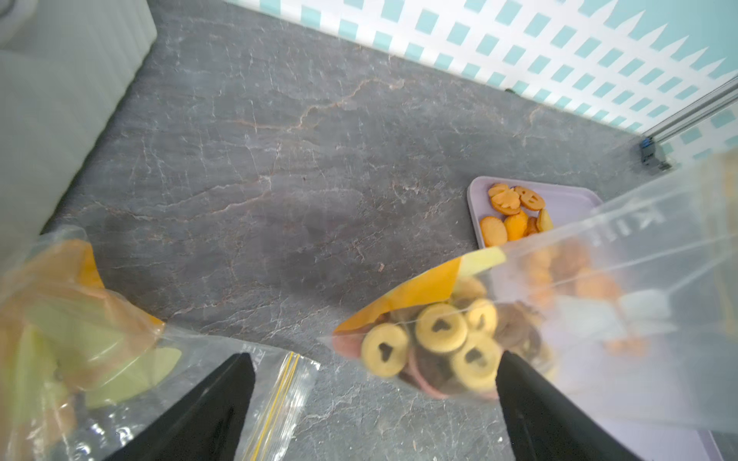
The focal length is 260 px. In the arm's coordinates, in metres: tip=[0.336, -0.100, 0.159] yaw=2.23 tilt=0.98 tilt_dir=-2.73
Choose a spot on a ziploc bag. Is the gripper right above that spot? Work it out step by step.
Ziploc bag: at (98, 367)
Spot straight below the gripper: (316, 365)
Gap right in the picture ≈ -0.140 m
Gap up in the picture ≈ 0.001 m
Picture right, in the arm's axes = (cos(yaw), sin(yaw)) = (cos(2.23), sin(2.23)) = (-0.612, 0.790)
Picture up, in the arm's axes = (-sin(yaw), cos(yaw)) = (-0.790, -0.612)
Move = gap right × picture right + gap up × picture up = -0.140 × (-0.612, 0.790) + 0.001 × (-0.790, -0.612) = (0.085, -0.111) m
Target = tip + move = (0.336, -0.100) + (0.085, -0.111) = (0.421, -0.211) m
Distance to move = √(0.085² + (-0.111)²) = 0.140 m
Lined up (within 0.02 m)? 0.140 ≥ 0.02, so no
